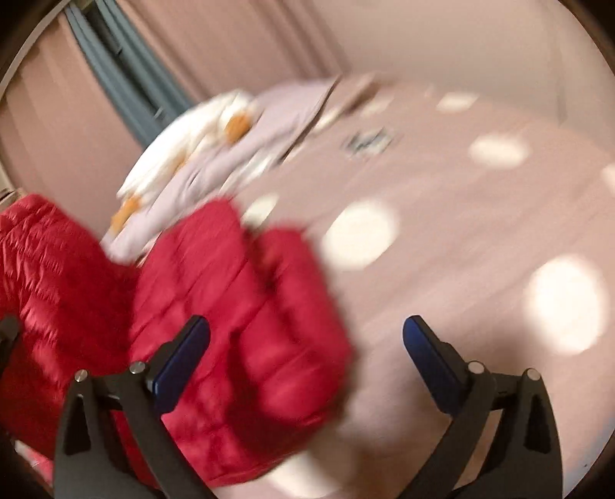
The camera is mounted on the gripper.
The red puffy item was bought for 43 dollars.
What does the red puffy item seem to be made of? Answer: Quilted, padded fabric
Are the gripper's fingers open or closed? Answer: Open
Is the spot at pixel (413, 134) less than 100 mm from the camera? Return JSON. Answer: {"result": false}
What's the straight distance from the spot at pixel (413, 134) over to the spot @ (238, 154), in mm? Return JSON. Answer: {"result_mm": 391}
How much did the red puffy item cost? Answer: 43 dollars
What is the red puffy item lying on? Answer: It is lying on a bed cover with pale polka dots.
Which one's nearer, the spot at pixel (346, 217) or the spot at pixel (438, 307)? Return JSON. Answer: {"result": "spot at pixel (438, 307)"}
